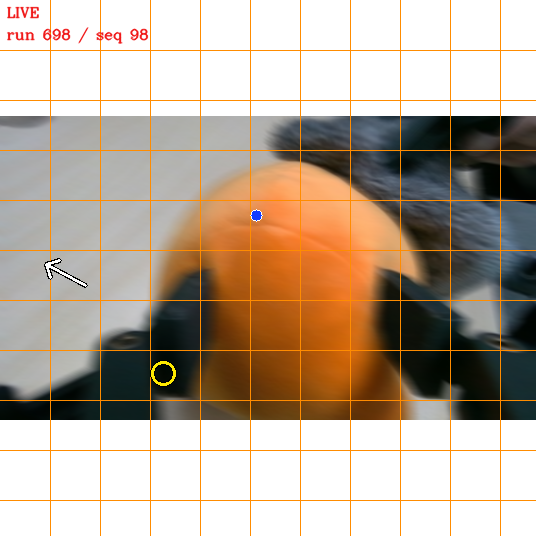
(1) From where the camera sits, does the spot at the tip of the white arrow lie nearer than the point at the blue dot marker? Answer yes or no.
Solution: No
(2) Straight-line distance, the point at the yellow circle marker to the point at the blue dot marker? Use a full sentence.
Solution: As the crow flies, the point at the yellow circle marker to the point at the blue dot marker is 52 millimeters.
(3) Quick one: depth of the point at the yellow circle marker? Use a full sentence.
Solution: The camera sees the point at the yellow circle marker at a depth of 68 millimeters.
